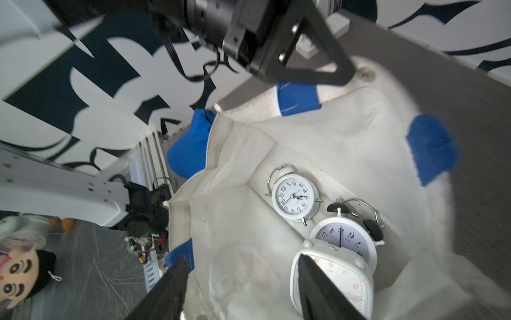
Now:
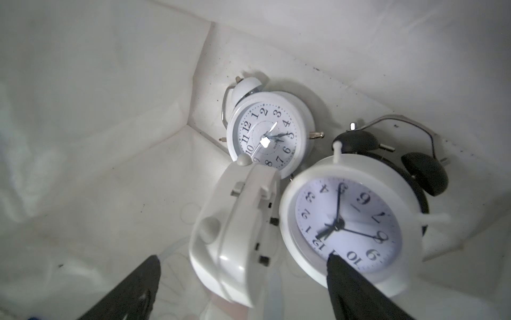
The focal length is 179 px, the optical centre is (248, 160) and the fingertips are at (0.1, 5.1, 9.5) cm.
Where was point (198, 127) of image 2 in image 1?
[251, 186]
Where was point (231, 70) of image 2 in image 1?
[278, 161]
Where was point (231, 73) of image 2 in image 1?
[278, 163]
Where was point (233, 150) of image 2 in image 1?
[274, 200]
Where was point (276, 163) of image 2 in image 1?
[296, 211]
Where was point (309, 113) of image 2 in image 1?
[316, 189]
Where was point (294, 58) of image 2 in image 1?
[310, 162]
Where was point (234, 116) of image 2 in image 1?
[278, 183]
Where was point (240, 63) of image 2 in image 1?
[284, 159]
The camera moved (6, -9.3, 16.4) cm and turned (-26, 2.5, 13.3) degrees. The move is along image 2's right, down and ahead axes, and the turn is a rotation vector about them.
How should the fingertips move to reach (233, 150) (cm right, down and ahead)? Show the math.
In image 1: (274, 200)
Lens distortion: small, but non-square pixels can throw off triangulation
Depth ≈ 19.5 cm
Right of the camera = (x − centre x) × depth / focal length = (233 − 248) × 19.5 / 179 = -1.6 cm
Down from the camera = (y − centre y) × depth / focal length = (150 − 160) × 19.5 / 179 = -1.1 cm
From the fingertips = (right, down, depth) − fingertips = (-1.6, -1.1, 19.5) − (0.1, 5.1, 9.5) = (-1.7, -6.2, 10.0) cm
Is that point where the fingertips would close? no
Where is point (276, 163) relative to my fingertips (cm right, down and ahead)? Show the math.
In image 1: (296, 211)
Lens distortion: small, but non-square pixels can throw off triangulation
Depth ≈ 17.9 cm
Right of the camera = (x − centre x) × depth / focal length = (276 − 248) × 17.9 / 179 = 2.8 cm
Down from the camera = (y − centre y) × depth / focal length = (163 − 160) × 17.9 / 179 = 0.3 cm
From the fingertips = (right, down, depth) − fingertips = (2.8, 0.3, 17.9) − (0.1, 5.1, 9.5) = (2.7, -4.8, 8.4) cm
Is that point where the fingertips would close? no
